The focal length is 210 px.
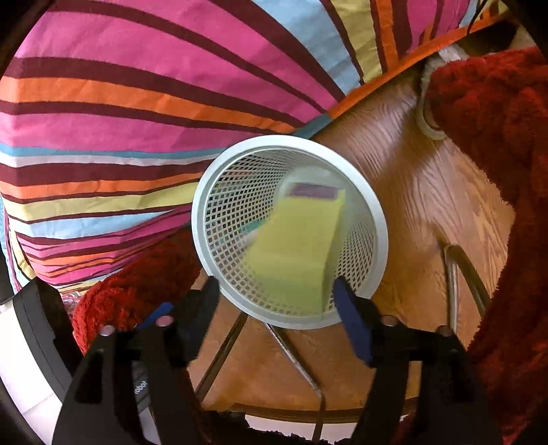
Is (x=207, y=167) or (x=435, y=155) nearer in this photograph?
(x=207, y=167)

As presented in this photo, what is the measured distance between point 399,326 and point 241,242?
30.8cm

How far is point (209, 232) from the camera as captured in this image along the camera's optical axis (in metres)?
0.30

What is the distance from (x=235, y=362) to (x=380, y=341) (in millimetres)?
914

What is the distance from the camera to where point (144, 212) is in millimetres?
217

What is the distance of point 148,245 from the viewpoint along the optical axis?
1.101ft

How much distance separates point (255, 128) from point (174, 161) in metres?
0.09

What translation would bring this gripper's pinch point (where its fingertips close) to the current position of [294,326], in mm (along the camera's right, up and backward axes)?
(22, -103, -136)

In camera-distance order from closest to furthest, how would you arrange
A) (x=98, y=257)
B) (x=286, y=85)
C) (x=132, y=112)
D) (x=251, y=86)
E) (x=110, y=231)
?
(x=132, y=112)
(x=251, y=86)
(x=286, y=85)
(x=110, y=231)
(x=98, y=257)

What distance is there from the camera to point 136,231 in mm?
257

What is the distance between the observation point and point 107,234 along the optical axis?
0.21 metres

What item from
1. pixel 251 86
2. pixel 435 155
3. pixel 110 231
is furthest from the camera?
pixel 435 155

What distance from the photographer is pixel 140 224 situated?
25.0 centimetres

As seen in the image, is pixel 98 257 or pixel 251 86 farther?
pixel 98 257

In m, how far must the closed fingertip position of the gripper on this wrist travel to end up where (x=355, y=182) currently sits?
0.12

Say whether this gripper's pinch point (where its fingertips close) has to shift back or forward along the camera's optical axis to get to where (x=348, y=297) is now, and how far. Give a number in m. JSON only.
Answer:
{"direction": "back", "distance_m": 0.033}

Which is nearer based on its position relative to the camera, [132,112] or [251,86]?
[132,112]

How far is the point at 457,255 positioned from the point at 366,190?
0.26 m

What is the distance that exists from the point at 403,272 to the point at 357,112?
35.2 cm

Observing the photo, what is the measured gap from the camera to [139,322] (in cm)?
22.7

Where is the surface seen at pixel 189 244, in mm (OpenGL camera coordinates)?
(-187, -41, -416)

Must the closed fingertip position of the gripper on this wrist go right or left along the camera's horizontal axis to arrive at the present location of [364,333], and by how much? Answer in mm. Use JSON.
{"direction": "right", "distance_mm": 34}

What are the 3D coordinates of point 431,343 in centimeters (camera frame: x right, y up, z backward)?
(6.4, -4.9, -5.9)

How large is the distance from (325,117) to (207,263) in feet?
0.91

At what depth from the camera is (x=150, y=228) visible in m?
0.28

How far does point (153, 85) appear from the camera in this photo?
0.09 meters

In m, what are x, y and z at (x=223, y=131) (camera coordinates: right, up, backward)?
(-0.052, 0.088, -0.180)
